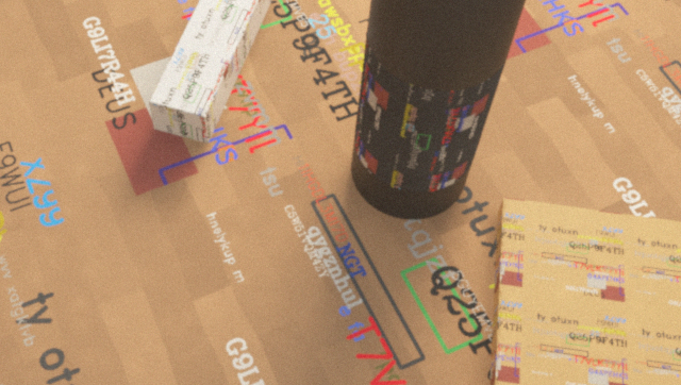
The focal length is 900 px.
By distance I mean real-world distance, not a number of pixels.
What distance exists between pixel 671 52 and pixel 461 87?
0.313 m

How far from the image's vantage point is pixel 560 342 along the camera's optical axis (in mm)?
604

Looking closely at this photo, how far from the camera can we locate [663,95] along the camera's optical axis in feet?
2.437

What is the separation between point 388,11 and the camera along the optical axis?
1.658 ft

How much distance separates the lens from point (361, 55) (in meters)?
0.748

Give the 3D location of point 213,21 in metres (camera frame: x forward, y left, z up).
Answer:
(0.712, 0.101, 0.135)

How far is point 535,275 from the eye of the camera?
2.061ft

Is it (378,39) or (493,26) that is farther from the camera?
(378,39)

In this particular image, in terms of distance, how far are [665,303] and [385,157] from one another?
214 millimetres

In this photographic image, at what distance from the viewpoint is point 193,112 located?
2.183ft

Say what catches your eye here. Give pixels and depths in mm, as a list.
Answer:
- box (216, 42): 701 mm

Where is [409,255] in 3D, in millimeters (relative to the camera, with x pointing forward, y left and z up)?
(654, -49, -46)

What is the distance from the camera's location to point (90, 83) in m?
0.719

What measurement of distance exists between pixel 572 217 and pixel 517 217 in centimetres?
4.0

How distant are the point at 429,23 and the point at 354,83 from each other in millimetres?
244

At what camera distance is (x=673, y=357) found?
1.978ft
